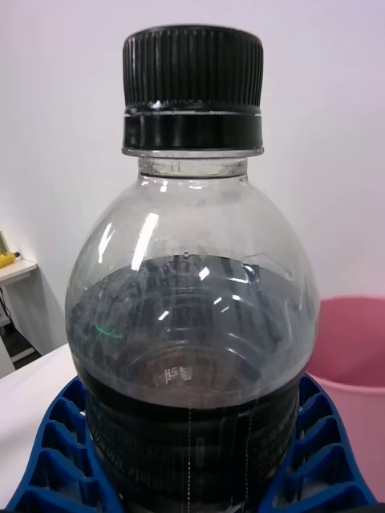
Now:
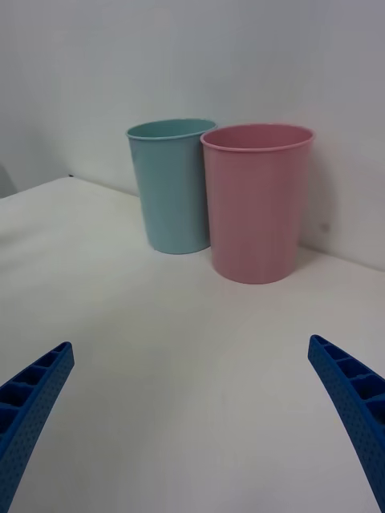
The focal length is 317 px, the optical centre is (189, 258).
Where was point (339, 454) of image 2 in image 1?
out of view
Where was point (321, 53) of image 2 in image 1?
out of view
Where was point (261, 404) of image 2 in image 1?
out of view
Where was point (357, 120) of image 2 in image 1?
out of view
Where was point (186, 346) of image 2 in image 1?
out of view
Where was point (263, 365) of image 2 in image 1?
out of view
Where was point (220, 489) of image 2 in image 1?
out of view
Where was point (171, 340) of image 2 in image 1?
out of view
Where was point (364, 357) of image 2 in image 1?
out of view
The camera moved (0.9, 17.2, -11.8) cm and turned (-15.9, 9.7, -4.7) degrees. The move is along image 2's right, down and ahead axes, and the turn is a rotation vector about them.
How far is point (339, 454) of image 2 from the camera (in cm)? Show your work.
Match in image 1: out of view, so can't triangulate
Depth ≈ 30.0 cm
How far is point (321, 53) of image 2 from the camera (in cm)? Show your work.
Match in image 1: out of view, so can't triangulate
Depth ≈ 44.5 cm
